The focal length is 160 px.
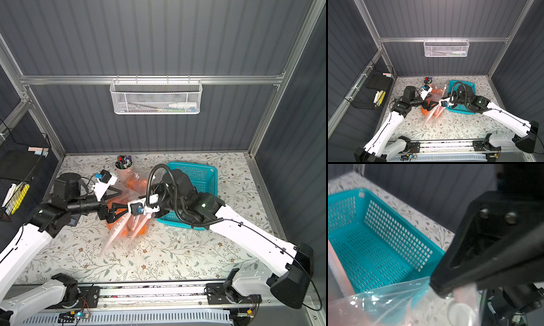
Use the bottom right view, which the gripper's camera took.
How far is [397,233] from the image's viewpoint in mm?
495

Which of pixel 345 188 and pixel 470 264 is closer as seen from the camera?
pixel 470 264

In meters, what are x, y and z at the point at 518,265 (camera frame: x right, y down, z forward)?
(0.047, 0.012, 0.115)

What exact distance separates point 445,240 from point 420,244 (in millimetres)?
236

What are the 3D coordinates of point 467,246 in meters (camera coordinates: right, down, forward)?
(0.022, 0.002, 0.139)

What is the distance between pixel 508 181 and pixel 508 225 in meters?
0.040

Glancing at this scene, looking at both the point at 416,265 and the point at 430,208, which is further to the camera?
the point at 430,208

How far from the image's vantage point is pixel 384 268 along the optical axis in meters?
0.460

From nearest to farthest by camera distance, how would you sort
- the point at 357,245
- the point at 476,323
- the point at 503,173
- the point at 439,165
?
the point at 476,323
the point at 503,173
the point at 357,245
the point at 439,165

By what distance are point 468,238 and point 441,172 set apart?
64.2cm

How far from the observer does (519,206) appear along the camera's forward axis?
0.431ft

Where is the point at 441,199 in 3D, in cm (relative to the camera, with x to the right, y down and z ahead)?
(1.2, -18.3, 77.4)

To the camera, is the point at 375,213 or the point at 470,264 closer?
the point at 470,264

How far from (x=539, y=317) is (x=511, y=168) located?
633mm

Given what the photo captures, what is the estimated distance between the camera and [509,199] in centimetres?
14.2

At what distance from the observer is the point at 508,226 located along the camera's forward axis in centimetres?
13.5

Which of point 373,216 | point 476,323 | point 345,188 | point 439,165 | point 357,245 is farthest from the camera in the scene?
point 439,165

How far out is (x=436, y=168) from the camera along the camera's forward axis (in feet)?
2.371

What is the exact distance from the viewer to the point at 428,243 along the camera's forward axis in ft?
1.531

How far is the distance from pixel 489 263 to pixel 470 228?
0.040 meters

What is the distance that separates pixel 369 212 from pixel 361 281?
0.223m

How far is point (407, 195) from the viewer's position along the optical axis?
0.809 meters

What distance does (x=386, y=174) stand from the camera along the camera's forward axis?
31.20 inches
